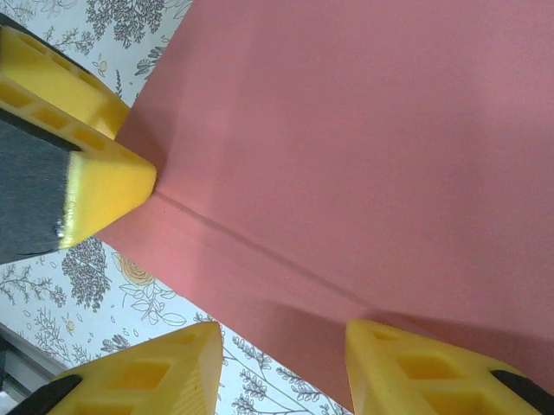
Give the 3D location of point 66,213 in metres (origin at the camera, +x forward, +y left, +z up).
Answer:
(0.099, 0.063, -0.002)

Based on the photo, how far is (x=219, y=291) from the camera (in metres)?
0.117

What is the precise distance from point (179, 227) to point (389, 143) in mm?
80

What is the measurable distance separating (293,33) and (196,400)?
4.55 inches

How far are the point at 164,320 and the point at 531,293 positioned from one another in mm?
204

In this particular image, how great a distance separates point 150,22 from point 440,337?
0.797 feet

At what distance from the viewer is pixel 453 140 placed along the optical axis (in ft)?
0.307

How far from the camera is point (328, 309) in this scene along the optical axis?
0.327 feet

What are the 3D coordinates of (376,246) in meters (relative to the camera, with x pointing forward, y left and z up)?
(0.099, -0.028, -0.012)

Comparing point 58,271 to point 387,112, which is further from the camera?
point 58,271

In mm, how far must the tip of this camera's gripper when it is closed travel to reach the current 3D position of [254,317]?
19

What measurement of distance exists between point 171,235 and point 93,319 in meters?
0.179

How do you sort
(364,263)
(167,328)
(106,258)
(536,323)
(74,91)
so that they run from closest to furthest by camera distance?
(536,323), (364,263), (74,91), (167,328), (106,258)

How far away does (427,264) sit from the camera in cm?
9.2

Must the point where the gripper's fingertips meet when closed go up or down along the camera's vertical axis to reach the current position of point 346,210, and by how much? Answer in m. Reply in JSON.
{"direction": "up", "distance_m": 0.035}

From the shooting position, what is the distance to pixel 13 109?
0.089m

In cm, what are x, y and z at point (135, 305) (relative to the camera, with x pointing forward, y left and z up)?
(23.4, 10.0, -6.9)

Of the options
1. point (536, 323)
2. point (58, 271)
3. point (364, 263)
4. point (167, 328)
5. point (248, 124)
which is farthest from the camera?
point (58, 271)

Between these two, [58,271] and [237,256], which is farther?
[58,271]

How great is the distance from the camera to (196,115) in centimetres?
13.4

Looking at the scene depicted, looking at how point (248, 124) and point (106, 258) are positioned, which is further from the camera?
point (106, 258)

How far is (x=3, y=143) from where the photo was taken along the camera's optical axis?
0.083 meters

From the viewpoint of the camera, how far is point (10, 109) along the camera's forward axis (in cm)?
8.8

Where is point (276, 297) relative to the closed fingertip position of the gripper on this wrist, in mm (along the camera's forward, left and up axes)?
(15, 2, 7)

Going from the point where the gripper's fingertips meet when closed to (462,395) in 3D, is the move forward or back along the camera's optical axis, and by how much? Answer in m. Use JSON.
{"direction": "back", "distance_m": 0.035}

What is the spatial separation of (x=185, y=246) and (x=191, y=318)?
104mm

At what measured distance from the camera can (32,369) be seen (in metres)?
0.296
